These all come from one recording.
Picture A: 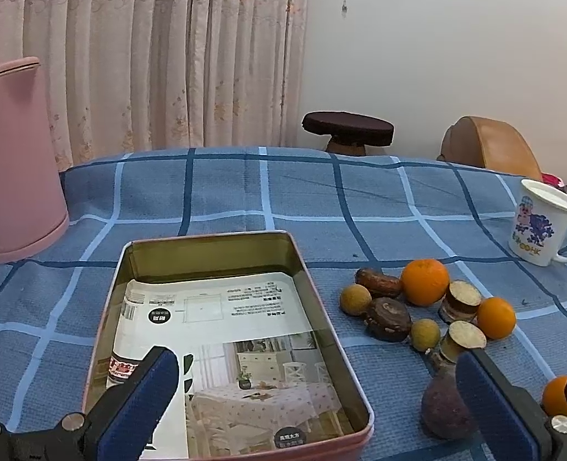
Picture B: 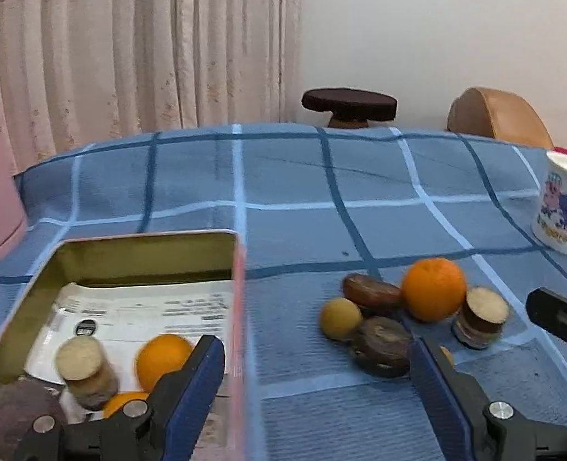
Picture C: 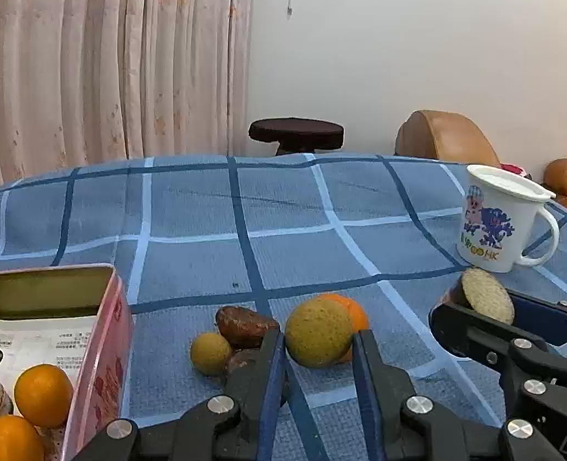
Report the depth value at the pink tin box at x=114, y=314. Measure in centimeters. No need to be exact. 18
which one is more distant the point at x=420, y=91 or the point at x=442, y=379 point at x=420, y=91
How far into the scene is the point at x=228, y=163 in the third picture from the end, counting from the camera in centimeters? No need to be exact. 46
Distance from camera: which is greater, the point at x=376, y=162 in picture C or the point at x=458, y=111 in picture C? point at x=458, y=111 in picture C
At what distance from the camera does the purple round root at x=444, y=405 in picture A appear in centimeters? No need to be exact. 16
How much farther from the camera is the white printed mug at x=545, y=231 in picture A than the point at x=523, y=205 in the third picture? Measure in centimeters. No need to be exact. 7
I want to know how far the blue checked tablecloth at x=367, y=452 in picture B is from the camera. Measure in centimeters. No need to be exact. 14
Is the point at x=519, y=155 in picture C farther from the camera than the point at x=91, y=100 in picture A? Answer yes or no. Yes.
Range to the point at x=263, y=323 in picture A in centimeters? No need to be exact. 26
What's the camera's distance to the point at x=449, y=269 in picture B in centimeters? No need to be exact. 21
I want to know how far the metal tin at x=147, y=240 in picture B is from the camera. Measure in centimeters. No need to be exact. 23
